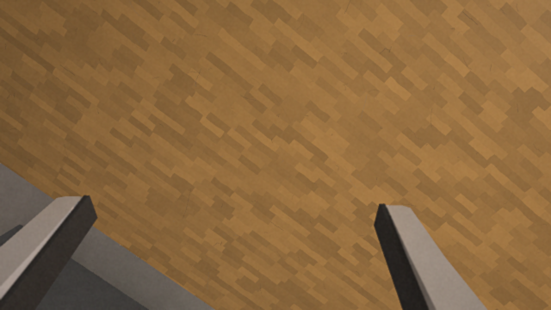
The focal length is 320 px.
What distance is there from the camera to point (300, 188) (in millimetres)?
370

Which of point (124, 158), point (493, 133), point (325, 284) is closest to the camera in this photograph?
point (493, 133)

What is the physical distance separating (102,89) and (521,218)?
0.482 metres

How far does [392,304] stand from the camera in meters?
0.407

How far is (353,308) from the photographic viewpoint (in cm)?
41.5

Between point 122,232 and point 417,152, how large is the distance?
1.199 feet

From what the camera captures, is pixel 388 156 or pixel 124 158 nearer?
pixel 388 156

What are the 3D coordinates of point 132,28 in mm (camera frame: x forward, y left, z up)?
(332, 147, 129)

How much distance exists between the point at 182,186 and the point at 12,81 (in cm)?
22.0

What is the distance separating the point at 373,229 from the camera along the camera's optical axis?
1.239 ft

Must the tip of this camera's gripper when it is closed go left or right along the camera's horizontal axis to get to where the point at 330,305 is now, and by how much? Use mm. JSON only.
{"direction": "right", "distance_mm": 81}

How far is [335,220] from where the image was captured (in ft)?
1.241

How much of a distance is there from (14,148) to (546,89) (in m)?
0.583

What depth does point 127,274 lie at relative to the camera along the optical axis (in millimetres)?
1318

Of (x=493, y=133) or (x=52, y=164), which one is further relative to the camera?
(x=52, y=164)

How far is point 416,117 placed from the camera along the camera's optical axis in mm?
334

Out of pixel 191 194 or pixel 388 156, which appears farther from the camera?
pixel 191 194

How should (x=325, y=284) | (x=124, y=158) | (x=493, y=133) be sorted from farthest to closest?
(x=325, y=284), (x=124, y=158), (x=493, y=133)

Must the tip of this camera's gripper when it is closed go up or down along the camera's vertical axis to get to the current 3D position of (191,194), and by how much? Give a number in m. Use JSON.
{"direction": "down", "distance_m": 0.032}

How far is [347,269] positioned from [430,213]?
0.388 ft

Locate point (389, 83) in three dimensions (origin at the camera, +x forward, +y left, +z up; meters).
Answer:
(0.326, -0.115, 0.072)

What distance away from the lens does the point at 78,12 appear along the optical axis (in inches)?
13.08

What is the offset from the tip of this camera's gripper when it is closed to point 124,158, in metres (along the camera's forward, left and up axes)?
(0.290, 0.166, 0.010)

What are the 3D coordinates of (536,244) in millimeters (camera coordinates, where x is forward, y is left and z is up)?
(365, -295, -102)

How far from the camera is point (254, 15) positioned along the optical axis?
1.043ft

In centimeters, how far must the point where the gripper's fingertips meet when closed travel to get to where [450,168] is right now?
32.6

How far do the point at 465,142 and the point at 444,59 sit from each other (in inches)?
3.51
